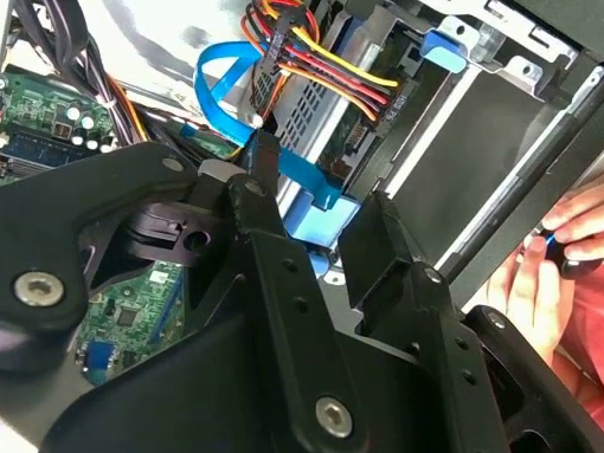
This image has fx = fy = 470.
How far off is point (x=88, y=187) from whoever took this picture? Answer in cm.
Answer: 8.9 cm
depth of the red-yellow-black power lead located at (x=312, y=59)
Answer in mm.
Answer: 168 mm
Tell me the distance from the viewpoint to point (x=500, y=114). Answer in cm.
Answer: 23.7 cm
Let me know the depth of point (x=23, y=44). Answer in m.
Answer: 0.266 m
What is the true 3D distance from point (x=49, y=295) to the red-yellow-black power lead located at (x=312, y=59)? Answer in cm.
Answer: 13.0 cm
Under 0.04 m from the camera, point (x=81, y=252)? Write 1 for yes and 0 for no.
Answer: 0
